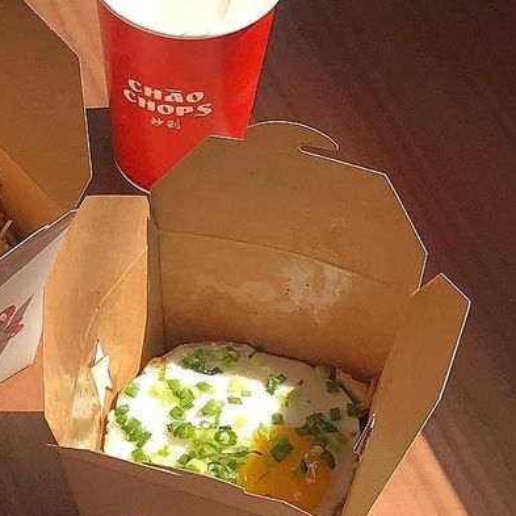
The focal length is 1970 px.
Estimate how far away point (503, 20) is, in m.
0.890
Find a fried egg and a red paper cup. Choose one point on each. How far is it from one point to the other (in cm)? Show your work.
Fried egg: pixel (243, 423), depth: about 73.9 cm
Red paper cup: pixel (176, 21), depth: about 81.2 cm
Difference in the image plane: about 16.1 cm
Depth difference = 81.2 - 73.9 = 7.3 cm
Straight-line distance = sqrt(difference in the image plane^2 + depth difference^2) = sqrt(16.1^2 + 7.3^2) = 17.7 cm
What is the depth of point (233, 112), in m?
0.799
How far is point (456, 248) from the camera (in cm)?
82.2
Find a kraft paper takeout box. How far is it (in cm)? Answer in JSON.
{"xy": [256, 292], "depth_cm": 75.8}
